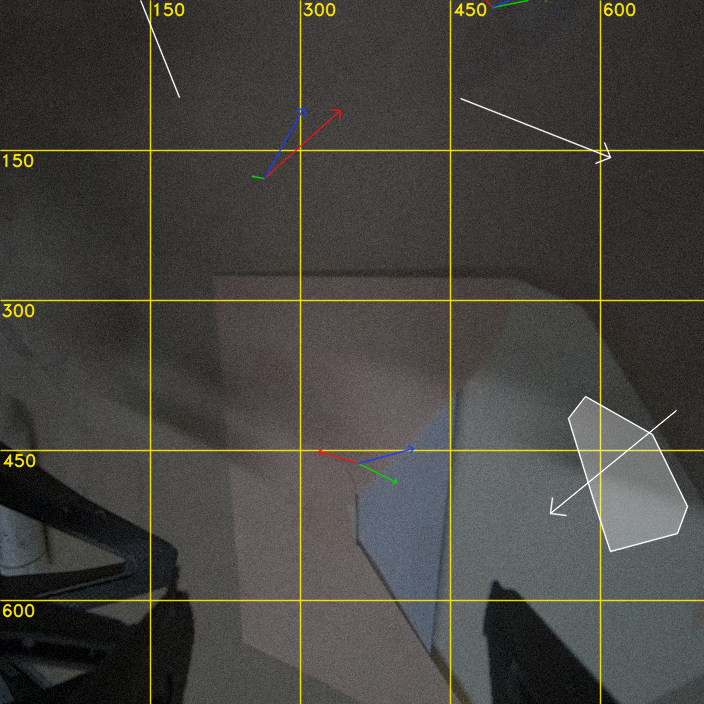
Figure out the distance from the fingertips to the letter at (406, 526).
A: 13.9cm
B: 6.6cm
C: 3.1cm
B
